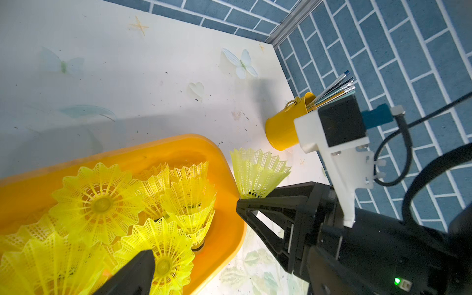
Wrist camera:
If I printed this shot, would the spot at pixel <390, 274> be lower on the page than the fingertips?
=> yes
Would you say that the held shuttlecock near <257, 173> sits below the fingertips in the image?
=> no
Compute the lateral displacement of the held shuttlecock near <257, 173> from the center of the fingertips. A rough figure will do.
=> 3 centimeters to the right
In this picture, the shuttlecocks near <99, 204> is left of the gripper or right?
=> left
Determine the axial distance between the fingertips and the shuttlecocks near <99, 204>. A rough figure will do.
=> 6 centimeters
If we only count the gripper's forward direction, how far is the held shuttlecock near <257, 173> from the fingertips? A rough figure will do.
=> 9 centimeters
